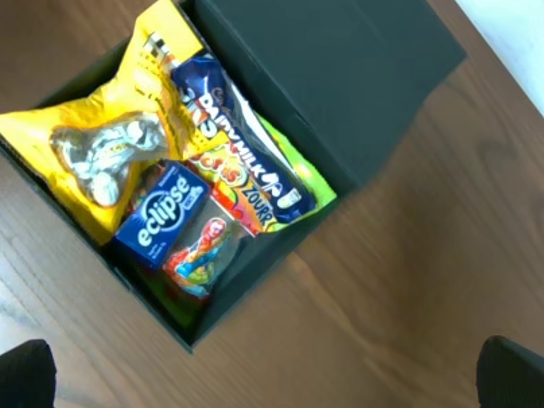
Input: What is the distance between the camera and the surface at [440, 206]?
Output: 18.0 in
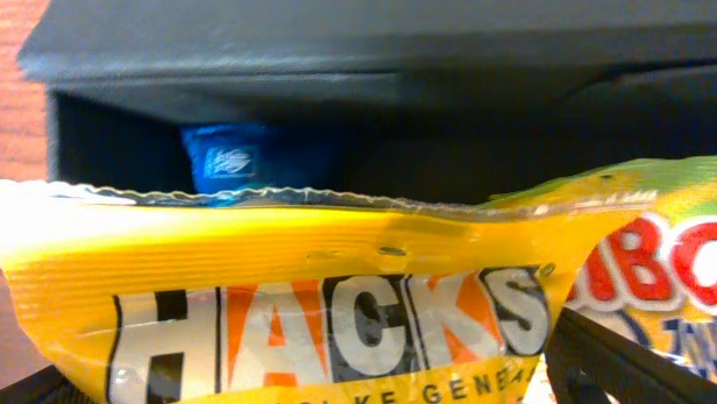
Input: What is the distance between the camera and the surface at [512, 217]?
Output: 3.0 in
